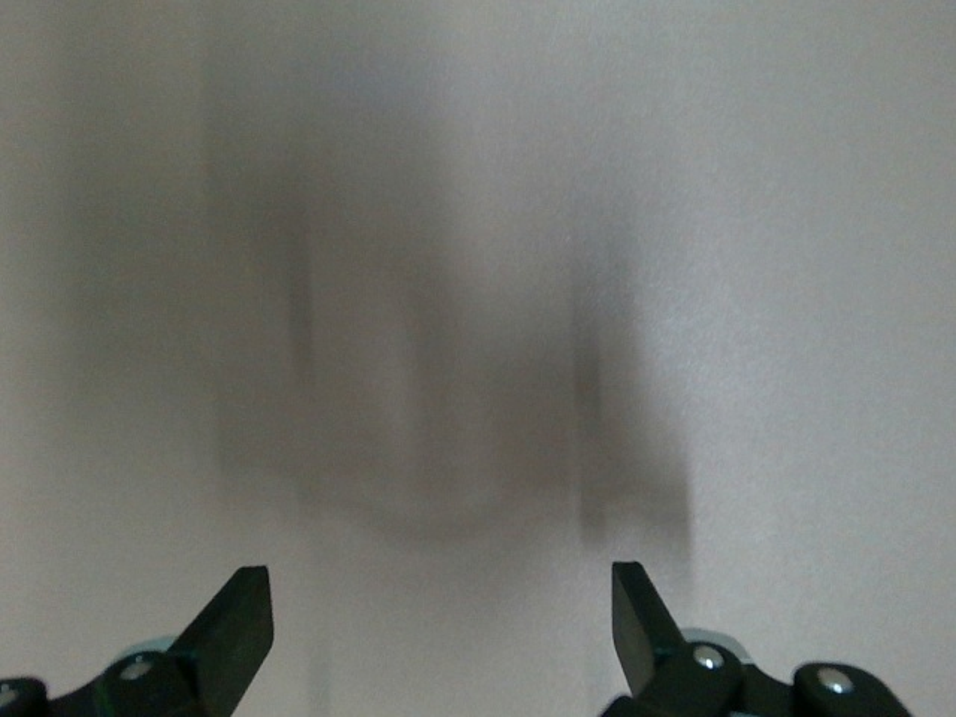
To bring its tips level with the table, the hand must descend 22 mm.
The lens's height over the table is 182 mm.
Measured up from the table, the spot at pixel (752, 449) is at 0 mm.
